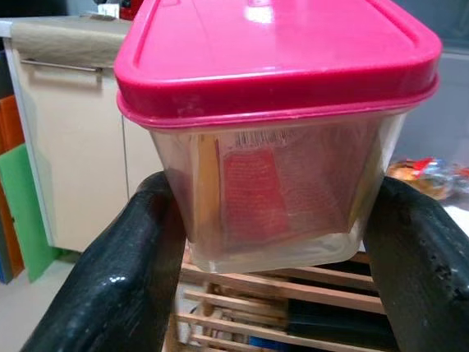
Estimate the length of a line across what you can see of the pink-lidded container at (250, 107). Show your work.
Real span ≈ 6.4 cm
Opposite edges: (122, 44), (384, 173)
Apparent span = √((384 − 122)² + (173 − 44)²) = 292 px
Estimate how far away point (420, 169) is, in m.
0.41
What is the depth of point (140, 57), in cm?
6.6
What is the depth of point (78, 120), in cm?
90.1
